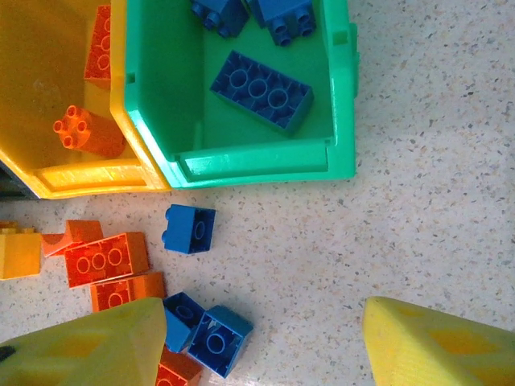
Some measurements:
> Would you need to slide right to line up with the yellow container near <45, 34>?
No
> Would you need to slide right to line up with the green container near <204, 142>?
No
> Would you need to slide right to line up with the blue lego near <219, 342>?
No
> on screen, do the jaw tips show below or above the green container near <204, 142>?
Below
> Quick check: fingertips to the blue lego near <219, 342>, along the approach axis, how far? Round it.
About 8 cm
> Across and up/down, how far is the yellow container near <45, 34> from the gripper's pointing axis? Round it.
17 cm to the left, 8 cm up
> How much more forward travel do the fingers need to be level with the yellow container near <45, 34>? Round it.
About 21 cm
